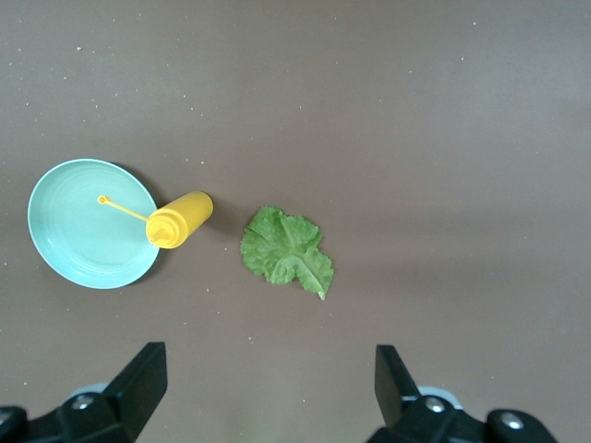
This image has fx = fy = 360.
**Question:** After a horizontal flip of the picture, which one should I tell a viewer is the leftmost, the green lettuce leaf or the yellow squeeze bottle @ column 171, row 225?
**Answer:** the green lettuce leaf

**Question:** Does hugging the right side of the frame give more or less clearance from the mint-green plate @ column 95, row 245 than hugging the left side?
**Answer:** more

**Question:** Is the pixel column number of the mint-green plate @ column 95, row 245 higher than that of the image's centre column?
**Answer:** no

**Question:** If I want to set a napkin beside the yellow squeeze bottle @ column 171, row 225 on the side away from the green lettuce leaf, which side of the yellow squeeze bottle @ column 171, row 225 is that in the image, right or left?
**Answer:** left

